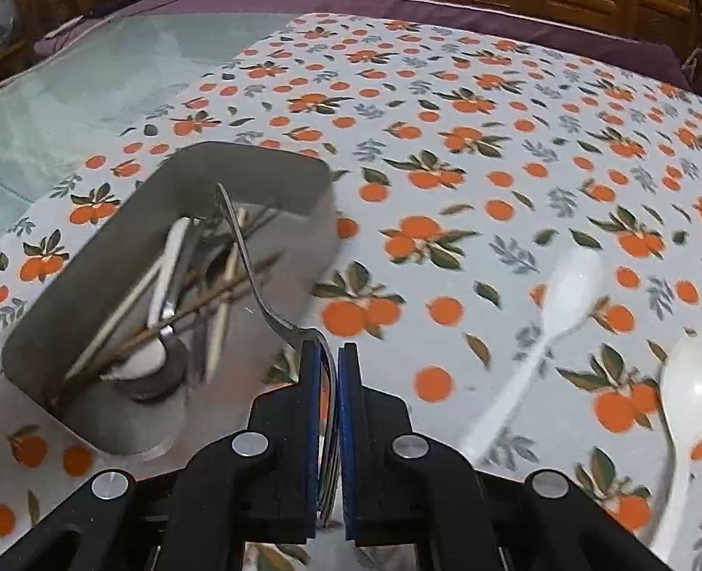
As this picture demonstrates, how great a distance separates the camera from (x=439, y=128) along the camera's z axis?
386mm

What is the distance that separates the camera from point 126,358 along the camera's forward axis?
0.779 ft

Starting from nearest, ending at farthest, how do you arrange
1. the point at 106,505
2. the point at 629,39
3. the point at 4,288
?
the point at 106,505
the point at 4,288
the point at 629,39

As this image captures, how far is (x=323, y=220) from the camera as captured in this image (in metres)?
0.25

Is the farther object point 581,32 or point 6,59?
point 6,59

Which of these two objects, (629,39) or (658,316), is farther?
(629,39)

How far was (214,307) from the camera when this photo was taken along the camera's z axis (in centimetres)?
26.0

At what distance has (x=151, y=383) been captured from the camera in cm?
22.5

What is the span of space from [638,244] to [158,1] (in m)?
1.70

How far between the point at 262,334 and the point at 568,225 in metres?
0.23

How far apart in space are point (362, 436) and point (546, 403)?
16.8 centimetres

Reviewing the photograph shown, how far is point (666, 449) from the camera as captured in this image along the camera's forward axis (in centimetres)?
19.0

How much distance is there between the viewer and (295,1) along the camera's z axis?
42.25 inches

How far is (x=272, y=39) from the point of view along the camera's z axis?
565 millimetres

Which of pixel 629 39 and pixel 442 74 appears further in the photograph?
pixel 629 39

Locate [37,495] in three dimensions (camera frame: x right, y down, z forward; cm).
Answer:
(-16.9, 12.1, 18.2)

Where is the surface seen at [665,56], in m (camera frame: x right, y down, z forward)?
(0.798, -0.542, 0.802)

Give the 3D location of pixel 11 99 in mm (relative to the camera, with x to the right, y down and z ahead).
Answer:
(-585, -309, 558)

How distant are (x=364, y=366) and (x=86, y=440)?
0.16 meters

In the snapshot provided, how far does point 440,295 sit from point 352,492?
0.663 feet

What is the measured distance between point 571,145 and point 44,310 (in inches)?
17.10

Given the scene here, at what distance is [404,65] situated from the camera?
1.586 ft

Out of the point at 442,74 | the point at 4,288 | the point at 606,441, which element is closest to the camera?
the point at 606,441
